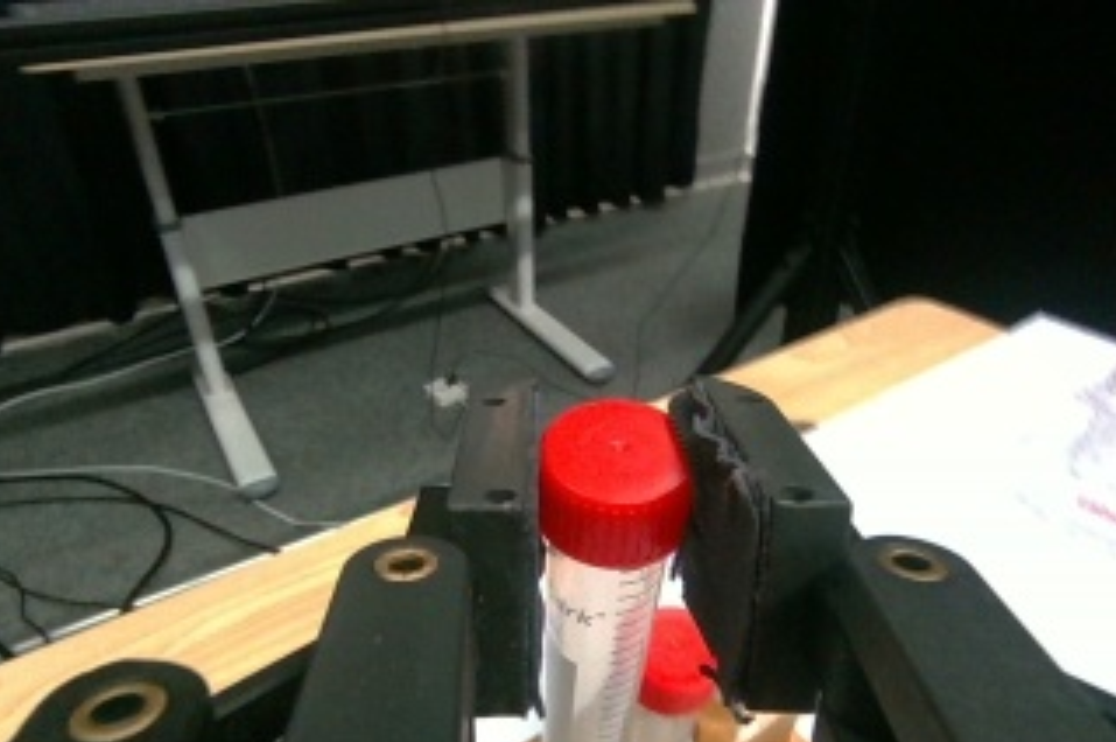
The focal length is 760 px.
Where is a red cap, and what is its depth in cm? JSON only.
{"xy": [617, 491], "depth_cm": 8.2}
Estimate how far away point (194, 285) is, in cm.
145.6
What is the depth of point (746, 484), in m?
0.076
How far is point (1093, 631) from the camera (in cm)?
32.6
